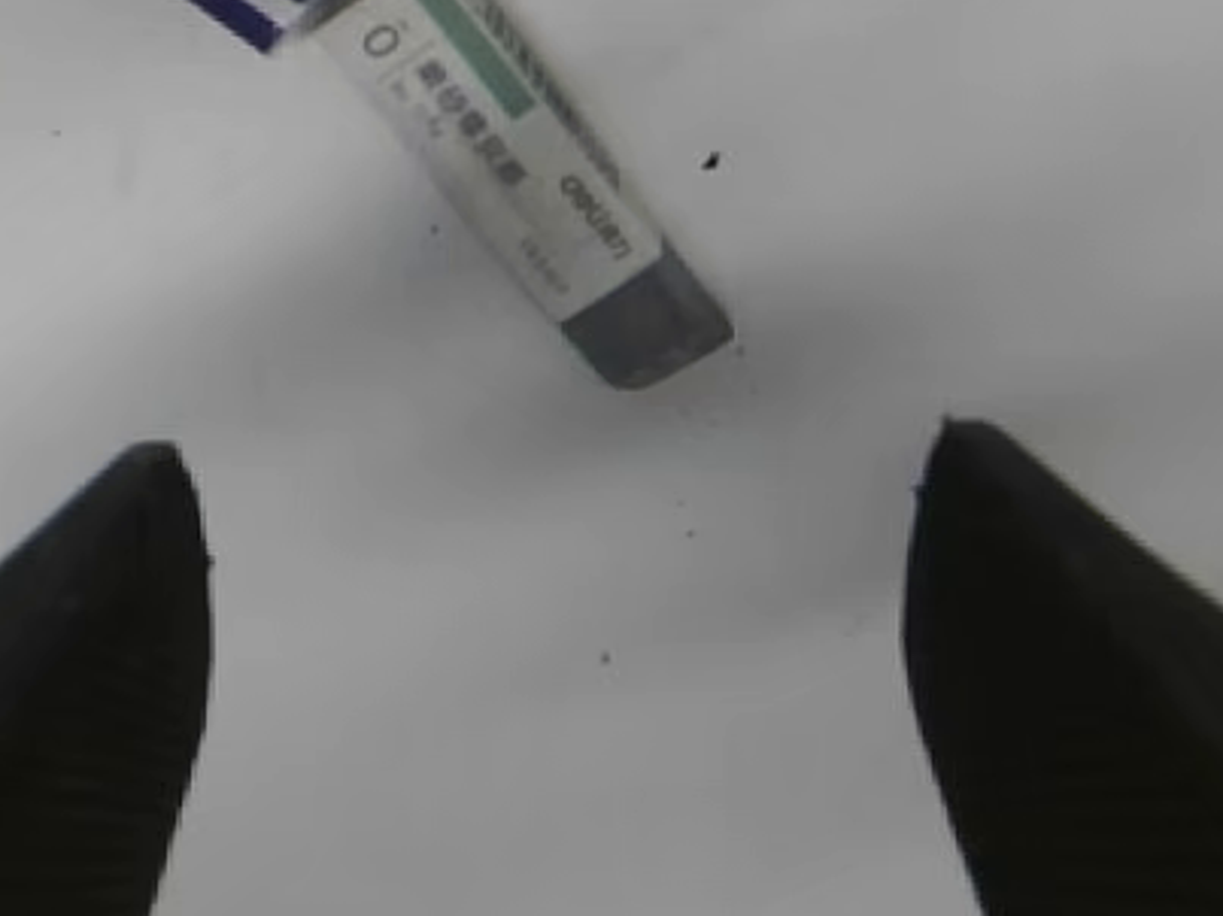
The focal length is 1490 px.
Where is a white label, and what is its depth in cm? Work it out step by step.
Pixel: (411, 40)
Edges: (440, 185), (552, 92)
Apparent span = √((552 − 440)² + (185 − 92)²) = 146 px
Physical span ≈ 1.8 cm
Depth = focal length × physical span ÷ apparent span = 1490 × 1.8 ÷ 146 = 18.4 cm
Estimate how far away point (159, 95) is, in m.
0.176
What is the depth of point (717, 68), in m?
0.176
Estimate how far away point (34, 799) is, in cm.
8.6
